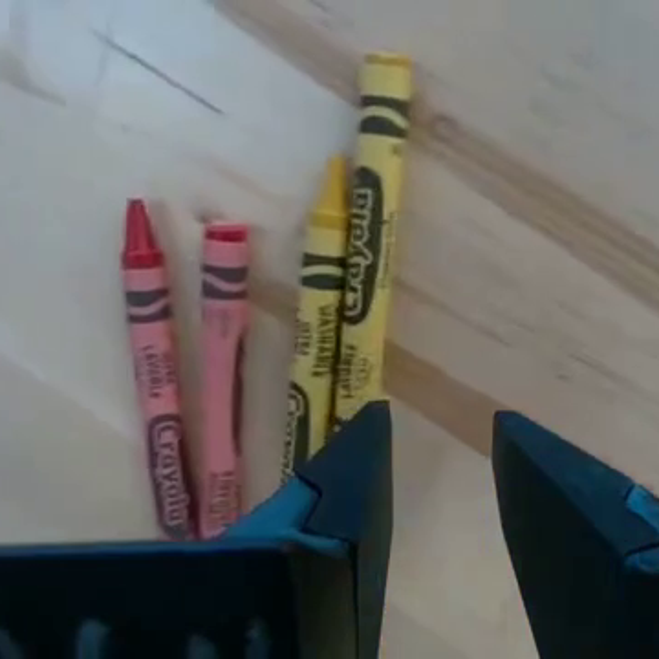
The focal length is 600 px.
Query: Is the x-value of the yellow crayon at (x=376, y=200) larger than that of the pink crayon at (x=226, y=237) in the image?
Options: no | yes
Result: yes
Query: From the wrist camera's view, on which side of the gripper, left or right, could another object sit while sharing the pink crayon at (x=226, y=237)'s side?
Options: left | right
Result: left
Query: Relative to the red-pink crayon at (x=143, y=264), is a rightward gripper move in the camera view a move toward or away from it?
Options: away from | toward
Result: away from
